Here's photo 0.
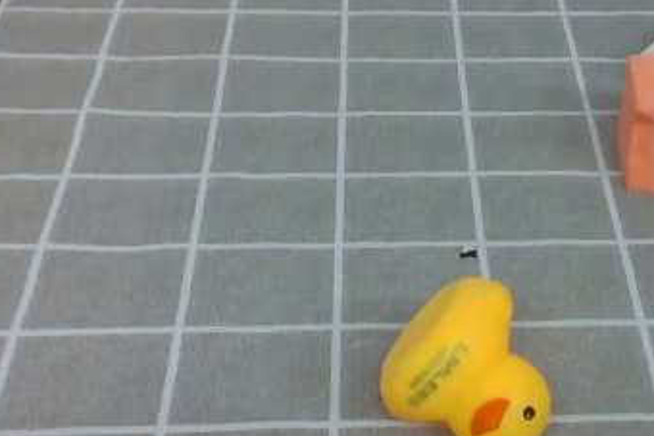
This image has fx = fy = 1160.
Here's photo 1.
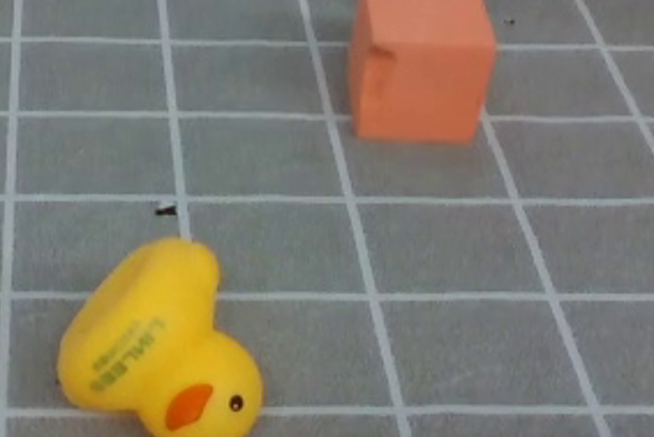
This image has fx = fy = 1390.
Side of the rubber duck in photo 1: left.
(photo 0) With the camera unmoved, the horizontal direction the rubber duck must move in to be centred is left.
